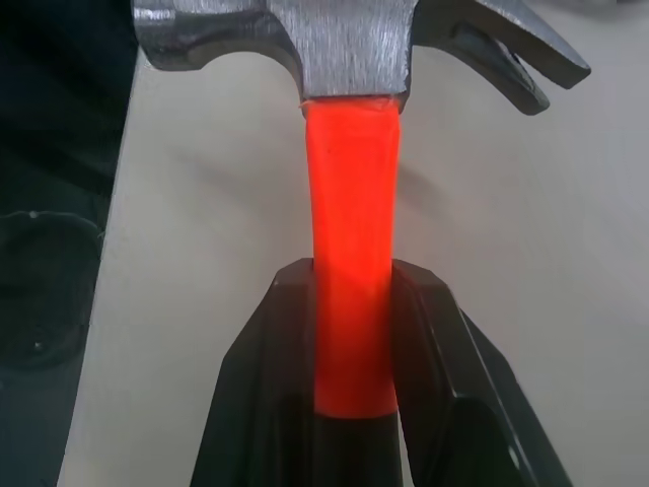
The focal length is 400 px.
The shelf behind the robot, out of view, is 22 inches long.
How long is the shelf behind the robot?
22 inches

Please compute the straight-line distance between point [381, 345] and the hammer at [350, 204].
3.1 centimeters

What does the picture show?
A claw hammer with a bright red-orange handle sits between two dark gripper fingers above a pale surface.

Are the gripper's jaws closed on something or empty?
Closed on something

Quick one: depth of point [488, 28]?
8.6 centimeters

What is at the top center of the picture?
It is the metal head of a claw hammer.

